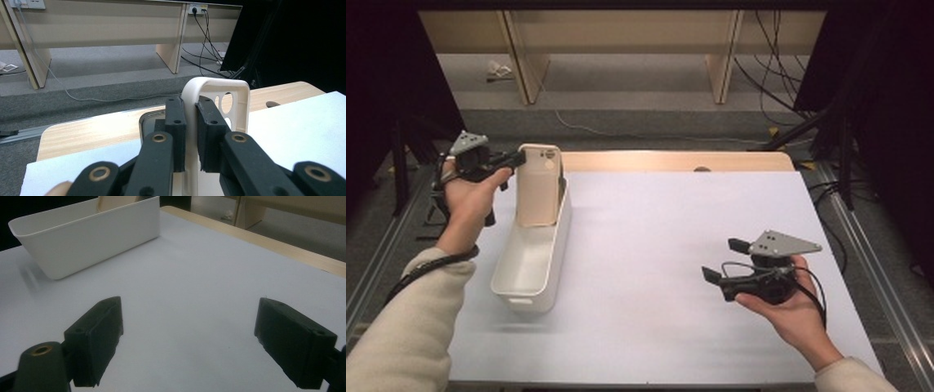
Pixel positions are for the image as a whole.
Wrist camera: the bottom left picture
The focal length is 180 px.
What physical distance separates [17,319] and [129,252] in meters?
0.227

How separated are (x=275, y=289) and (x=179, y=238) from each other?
9.60 inches

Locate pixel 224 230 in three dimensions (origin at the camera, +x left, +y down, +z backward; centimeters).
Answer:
(-14.6, -17.7, -49.7)

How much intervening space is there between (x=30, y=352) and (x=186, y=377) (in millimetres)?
168

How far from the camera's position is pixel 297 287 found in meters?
0.287

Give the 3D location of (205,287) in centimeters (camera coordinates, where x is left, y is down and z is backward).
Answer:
(-5.5, -1.2, -30.1)

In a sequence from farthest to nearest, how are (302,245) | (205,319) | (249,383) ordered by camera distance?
(302,245)
(205,319)
(249,383)

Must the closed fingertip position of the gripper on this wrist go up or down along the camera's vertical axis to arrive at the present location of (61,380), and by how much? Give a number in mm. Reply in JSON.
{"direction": "down", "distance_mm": 17}

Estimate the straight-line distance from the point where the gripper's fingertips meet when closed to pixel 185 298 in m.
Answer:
0.172

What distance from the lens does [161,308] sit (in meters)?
0.270

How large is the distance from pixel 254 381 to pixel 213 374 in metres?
0.043

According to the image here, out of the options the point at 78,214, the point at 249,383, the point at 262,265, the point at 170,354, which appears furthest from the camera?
the point at 78,214

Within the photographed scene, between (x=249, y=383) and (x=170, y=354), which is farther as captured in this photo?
(x=170, y=354)

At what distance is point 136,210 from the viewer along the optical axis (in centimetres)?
36.1

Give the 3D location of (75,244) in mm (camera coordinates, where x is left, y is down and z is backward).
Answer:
(172, -89, -313)

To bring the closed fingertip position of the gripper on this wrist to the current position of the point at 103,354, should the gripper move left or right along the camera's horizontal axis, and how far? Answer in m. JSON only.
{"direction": "left", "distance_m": 0.038}

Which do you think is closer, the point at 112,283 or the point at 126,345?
the point at 126,345

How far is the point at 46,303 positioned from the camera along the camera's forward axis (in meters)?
0.287

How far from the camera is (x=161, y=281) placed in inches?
12.52

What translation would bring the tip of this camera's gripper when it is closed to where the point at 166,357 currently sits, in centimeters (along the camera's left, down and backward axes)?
(1.7, 7.1, -10.2)

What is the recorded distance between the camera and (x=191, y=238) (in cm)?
42.5

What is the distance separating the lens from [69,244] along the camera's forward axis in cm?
30.7

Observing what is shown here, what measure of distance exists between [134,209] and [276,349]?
361mm

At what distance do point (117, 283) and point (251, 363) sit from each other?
0.243 metres

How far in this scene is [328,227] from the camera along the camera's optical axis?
1.932 metres

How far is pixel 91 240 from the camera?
1.081 ft

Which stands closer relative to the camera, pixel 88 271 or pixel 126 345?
pixel 126 345
